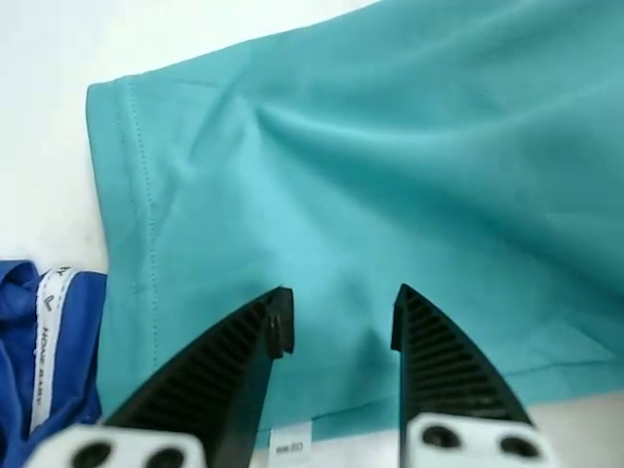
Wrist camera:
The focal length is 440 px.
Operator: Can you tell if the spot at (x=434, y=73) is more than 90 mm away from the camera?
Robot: Yes
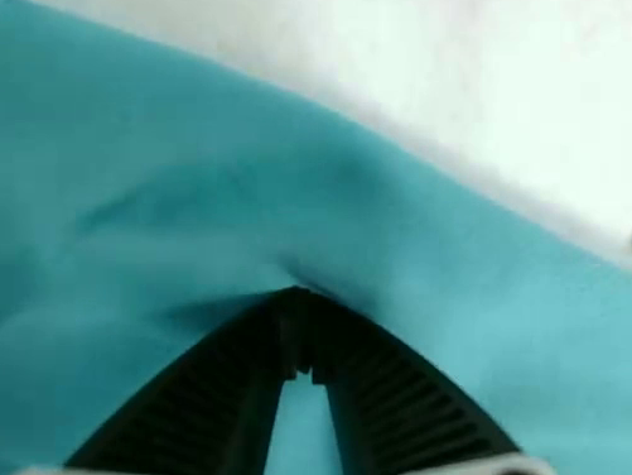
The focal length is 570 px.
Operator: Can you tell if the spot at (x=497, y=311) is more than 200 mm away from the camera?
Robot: No
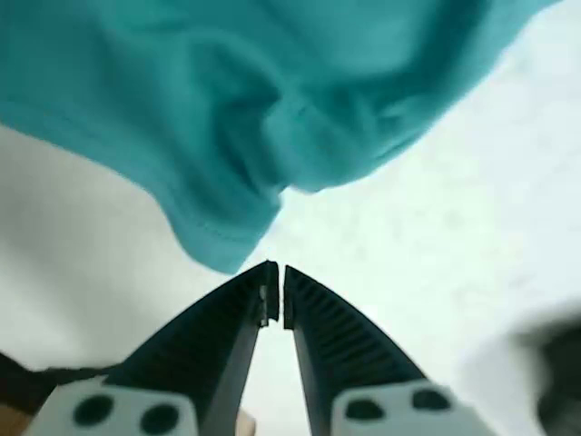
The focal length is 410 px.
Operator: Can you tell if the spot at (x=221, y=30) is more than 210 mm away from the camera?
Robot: No
